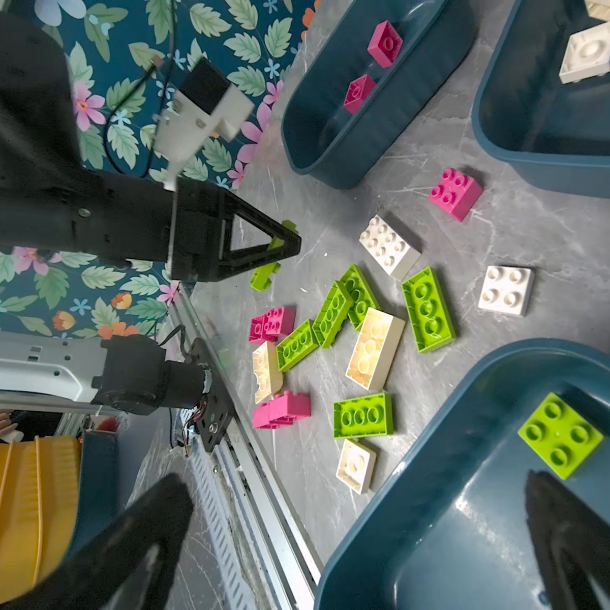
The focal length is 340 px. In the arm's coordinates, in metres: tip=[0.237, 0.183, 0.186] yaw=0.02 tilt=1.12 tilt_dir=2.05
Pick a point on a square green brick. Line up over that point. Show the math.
Square green brick: at (556, 430)
Going straight down, the gripper lands at: (541, 482)
Gap right in the image ≈ 0.020 m
Gap up in the image ≈ 0.025 m
Image right, in the arm's axes = (cos(yaw), sin(yaw)) = (cos(0.02), sin(0.02)) = (1.000, 0.020)
Image up, in the arm's axes = (-sin(yaw), cos(yaw)) = (-0.020, 1.000)
Move = gap right × image right + gap up × image up = 0.020 × (1.000, 0.020) + 0.025 × (-0.020, 1.000) = (0.019, 0.025) m
Target = tip + move = (0.237, 0.183) + (0.019, 0.025) = (0.256, 0.208) m
Length of the move = √(0.019² + 0.025²) = 0.031 m
Lined up to begin with (within 0.02 m)? 0.031 ≥ 0.02, so no
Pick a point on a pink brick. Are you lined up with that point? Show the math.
Pink brick: at (458, 191)
Going straight down, the gripper lands at: (541, 482)
Gap right in the image ≈ -0.008 m
Gap up in the image ≈ 0.204 m
Image right, in the arm's axes = (cos(yaw), sin(yaw)) = (cos(0.02), sin(0.02)) = (1.000, 0.020)
Image up, in the arm's axes = (-sin(yaw), cos(yaw)) = (-0.020, 1.000)
Move = gap right × image right + gap up × image up = -0.008 × (1.000, 0.020) + 0.204 × (-0.020, 1.000) = (-0.012, 0.204) m
Target = tip + move = (0.237, 0.183) + (-0.012, 0.204) = (0.225, 0.387) m
Length of the move = √((-0.012)² + 0.204²) = 0.204 m
Lined up (within 0.02 m)? 0.204 ≥ 0.02, so no
